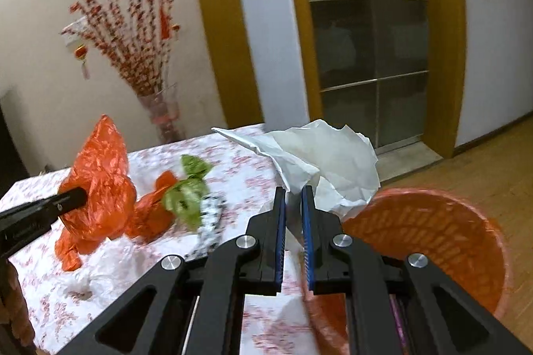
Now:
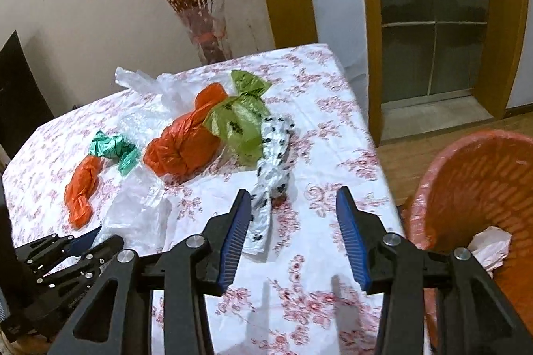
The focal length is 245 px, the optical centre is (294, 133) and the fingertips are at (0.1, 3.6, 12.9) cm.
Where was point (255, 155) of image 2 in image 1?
[197, 224]
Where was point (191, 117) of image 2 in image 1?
[153, 196]
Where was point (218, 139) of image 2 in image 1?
[171, 213]
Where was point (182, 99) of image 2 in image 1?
[145, 182]
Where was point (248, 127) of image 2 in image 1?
[192, 204]
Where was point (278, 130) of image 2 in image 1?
[213, 205]
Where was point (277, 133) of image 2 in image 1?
[212, 208]
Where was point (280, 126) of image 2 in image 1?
[214, 203]
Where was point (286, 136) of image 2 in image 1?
[218, 210]
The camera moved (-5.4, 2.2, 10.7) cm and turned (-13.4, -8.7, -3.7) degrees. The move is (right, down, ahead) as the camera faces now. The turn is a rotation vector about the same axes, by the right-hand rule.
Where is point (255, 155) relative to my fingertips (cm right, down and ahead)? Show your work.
Match in image 1: (197, 224)
Lens distortion: too large to triangulate
Estimated depth ≈ 25.1 cm
Right of the camera = (x − centre x) × depth ÷ focal length = (255 − 294) × 25.1 ÷ 245 = -4.0 cm
Down from the camera = (y − centre y) × depth ÷ focal length = (155 − 133) × 25.1 ÷ 245 = 2.3 cm
From the fingertips = (right, down, depth) − fingertips = (-4.0, 2.3, 25.1) − (0.1, 3.6, 12.9) = (-4.1, -1.3, 12.2) cm
Between the fingers? no
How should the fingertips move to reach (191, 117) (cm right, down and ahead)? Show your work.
Match in image 1: (153, 196)
Lens distortion: too large to triangulate
Estimated depth ≈ 25.2 cm
Right of the camera ≈ -11.3 cm
Down from the camera ≈ -1.8 cm
From the fingertips = (right, down, depth) − fingertips = (-11.3, -1.8, 25.2) − (0.1, 3.6, 12.9) = (-11.4, -5.4, 12.3) cm
Between the fingers? no
